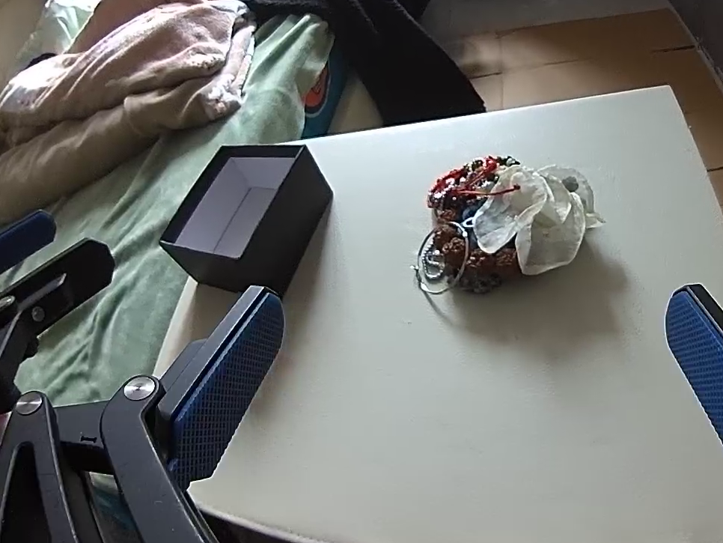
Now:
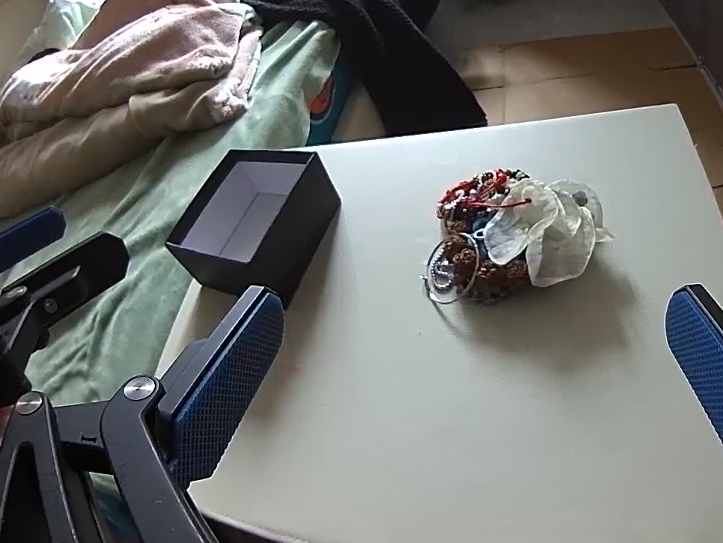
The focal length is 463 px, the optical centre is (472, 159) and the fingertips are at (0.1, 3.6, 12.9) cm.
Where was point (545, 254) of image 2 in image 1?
[534, 242]
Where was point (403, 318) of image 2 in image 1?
[394, 309]
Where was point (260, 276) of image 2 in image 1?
[253, 272]
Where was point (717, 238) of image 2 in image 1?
[712, 222]
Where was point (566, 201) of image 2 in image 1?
[556, 186]
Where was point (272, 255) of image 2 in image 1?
[263, 249]
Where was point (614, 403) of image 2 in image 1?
[606, 393]
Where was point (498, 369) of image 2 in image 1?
[489, 359]
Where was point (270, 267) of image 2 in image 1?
[261, 261]
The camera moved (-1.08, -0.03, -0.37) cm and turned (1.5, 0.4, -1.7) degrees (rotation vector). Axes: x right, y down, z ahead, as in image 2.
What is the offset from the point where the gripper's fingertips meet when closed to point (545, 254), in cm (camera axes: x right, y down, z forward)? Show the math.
Match in image 1: (534, 242)
Lens distortion: small
With the camera's turn undone = (534, 242) rotated by (-1.5, -0.4, 1.7) degrees = (528, 256)
Shift in x = 528 - 545 = -17 px
Pixels from centre = 528 - 472 = 56 px
Depth = (focal length · move right - pixels from centre · move ahead) / shift = (463 · (-1.08) - 56 · (-0.37)) / (-17) = (-500.04 - (-20.72)) / (-17) = -479.32 / (-17) = 28.2 cm
Right of the camera = (x - centre x) · depth / focal length = (545 - 472) · 28.2 / 463 = 4.4 cm
Down from the camera = (y - centre y) · depth / focal length = (254 - 159) · 28.2 / 463 = 5.8 cm
From the fingertips = (right, down, depth) - fingertips = (4.4, 5.8, 28.2) - (0.1, 3.6, 12.9) = (4.3, 2.2, 15.3) cm
Between the fingers? no
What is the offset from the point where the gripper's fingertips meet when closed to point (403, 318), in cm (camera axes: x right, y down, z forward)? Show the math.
Match in image 1: (394, 309)
Lens distortion: small
With the camera's turn undone = (394, 309) rotated by (-1.5, -0.4, 1.7) degrees = (385, 320)
Shift in x = 385 - 403 = -18 px
Pixels from centre = 385 - 472 = -87 px
Depth = (focal length · move right - pixels from centre · move ahead) / shift = (463 · (-1.08) - (-87) · (-0.37)) / (-18) = (-500.04 - 32.19) / (-18) = -532.23 / (-18) = 29.6 cm
Right of the camera ≈ -4.7 cm
Down from the camera ≈ 10.7 cm
From the fingertips = (right, down, depth) - fingertips = (-4.7, 10.7, 29.6) - (0.1, 3.6, 12.9) = (-4.8, 7.1, 16.7) cm
Between the fingers? no
